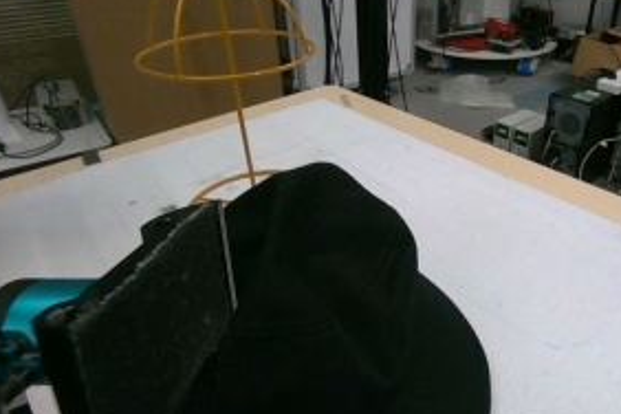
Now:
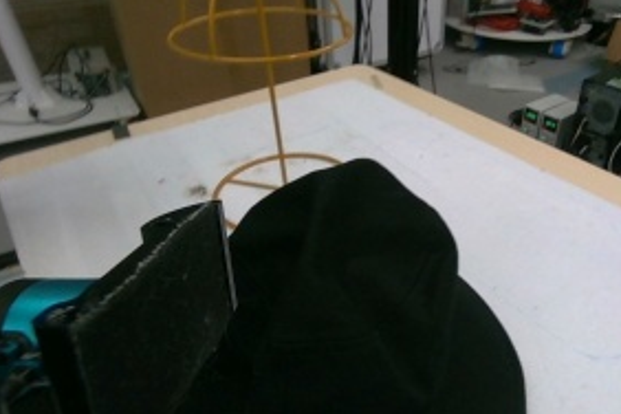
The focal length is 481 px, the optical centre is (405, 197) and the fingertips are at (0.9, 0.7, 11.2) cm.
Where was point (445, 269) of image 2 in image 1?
[405, 263]
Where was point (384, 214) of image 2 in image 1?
[343, 213]
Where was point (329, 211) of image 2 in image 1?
[289, 210]
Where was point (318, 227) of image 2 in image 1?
[278, 225]
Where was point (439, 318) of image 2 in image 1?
[398, 307]
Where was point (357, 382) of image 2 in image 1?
[320, 368]
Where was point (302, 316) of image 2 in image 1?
[265, 306]
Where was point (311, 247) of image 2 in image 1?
[272, 243]
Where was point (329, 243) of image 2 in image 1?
[289, 239]
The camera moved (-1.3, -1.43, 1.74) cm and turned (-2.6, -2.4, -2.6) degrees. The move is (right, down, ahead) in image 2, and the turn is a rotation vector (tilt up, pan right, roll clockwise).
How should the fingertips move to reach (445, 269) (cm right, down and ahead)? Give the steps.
Same point in image 1: (405, 263)
Lens distortion: small
Without the rotation = (405, 263) rotated by (2.6, 2.4, 2.6) degrees = (423, 241)
Disparity in y = 241 - 269 = -28 px
Pixels from centre = 241 - 197 = 44 px
Depth = (focal length · move down - pixels from centre · move ahead) / disparity = (481 · (-1.43) - 44 · 1.74) / (-28) = (-687.83 - 76.56) / (-28) = -764.39 / (-28) = 27.3 cm
Right of the camera = (x - centre x) · depth / focal length = (445 - 405) · 27.3 / 481 = 2.3 cm
Down from the camera = (y - centre y) · depth / focal length = (269 - 197) · 27.3 / 481 = 4.1 cm
From the fingertips = (right, down, depth) - fingertips = (2.3, 4.1, 27.3) - (0.9, 0.7, 11.2) = (1.4, 3.4, 16.1) cm
Would the fingertips close on that exact spot? no
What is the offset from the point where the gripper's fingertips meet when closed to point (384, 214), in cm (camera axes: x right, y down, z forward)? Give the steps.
Same point in image 1: (343, 213)
Lens distortion: small
Without the rotation = (343, 213) rotated by (2.6, 2.4, 2.6) degrees = (363, 189)
Disparity in y = 189 - 214 = -25 px
Pixels from centre = 189 - 197 = -8 px
Depth = (focal length · move down - pixels from centre · move ahead) / disparity = (481 · (-1.43) - (-8) · 1.74) / (-25) = (-687.83 - (-13.92)) / (-25) = -673.91 / (-25) = 27.0 cm
Right of the camera = (x - centre x) · depth / focal length = (384 - 405) · 27.0 / 481 = -1.2 cm
Down from the camera = (y - centre y) · depth / focal length = (214 - 197) · 27.0 / 481 = 1.0 cm
From the fingertips = (right, down, depth) - fingertips = (-1.2, 1.0, 27.0) - (0.9, 0.7, 11.2) = (-2.1, 0.3, 15.8) cm
Would the fingertips close on that exact spot? no
